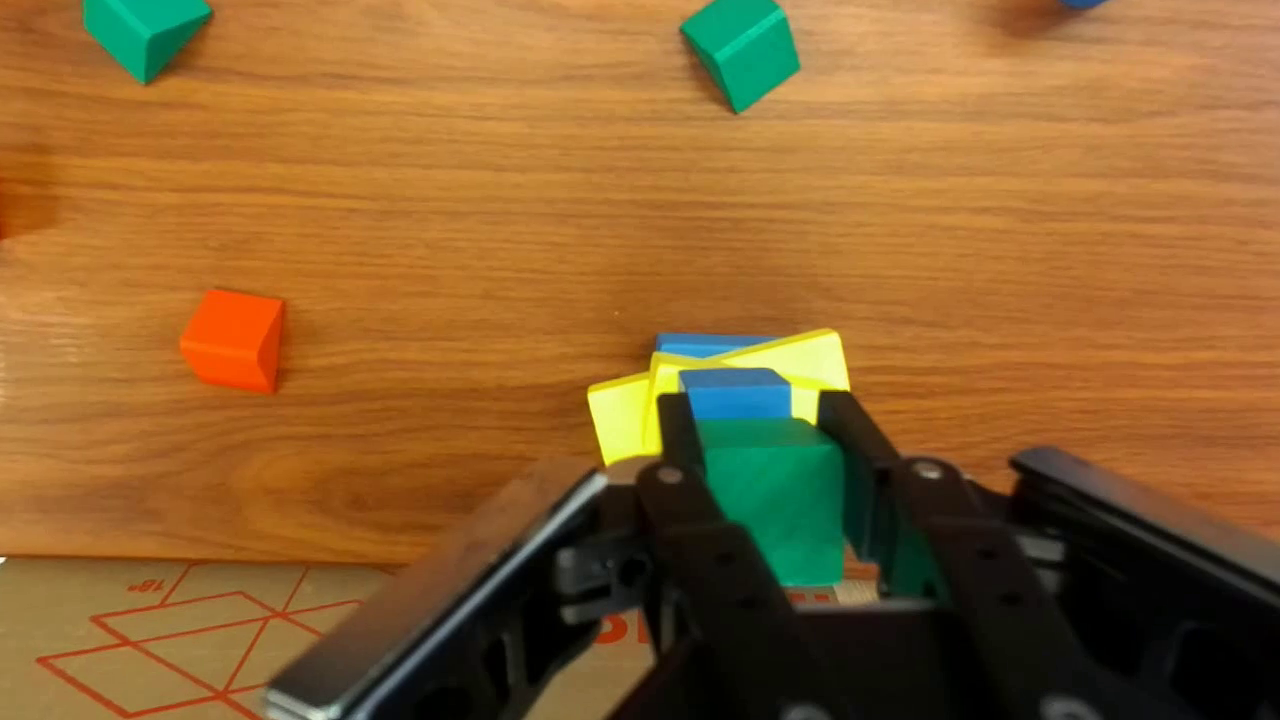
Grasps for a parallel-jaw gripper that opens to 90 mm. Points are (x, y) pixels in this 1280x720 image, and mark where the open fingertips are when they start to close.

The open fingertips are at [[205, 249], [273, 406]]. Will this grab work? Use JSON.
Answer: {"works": false, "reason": "slips"}

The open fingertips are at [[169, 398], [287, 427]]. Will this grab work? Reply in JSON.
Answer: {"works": false, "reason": "misses"}

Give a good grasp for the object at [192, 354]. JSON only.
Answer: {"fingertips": [[173, 329], [304, 356]]}

